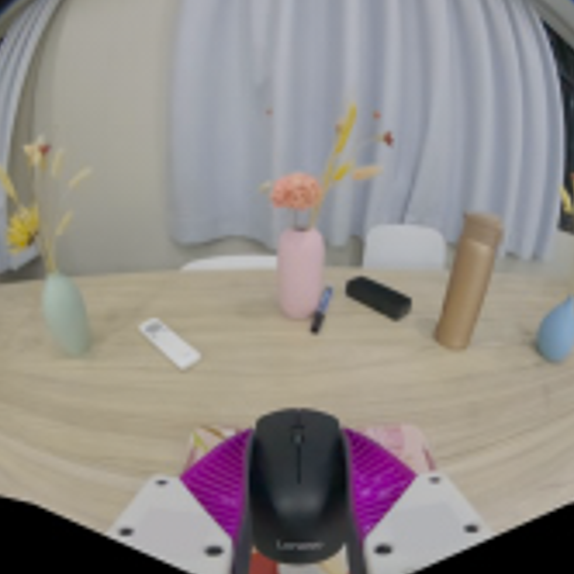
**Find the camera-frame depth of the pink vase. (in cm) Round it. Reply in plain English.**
Roughly 45 cm from the viewpoint.

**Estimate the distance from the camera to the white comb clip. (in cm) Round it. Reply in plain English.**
I can't tell, because I don't see any white comb clip.

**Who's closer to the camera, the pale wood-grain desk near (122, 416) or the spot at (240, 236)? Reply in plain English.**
The pale wood-grain desk near (122, 416) is nearer the lens.

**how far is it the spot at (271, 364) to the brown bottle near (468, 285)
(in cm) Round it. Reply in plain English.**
Roughly 30 cm in a straight line.

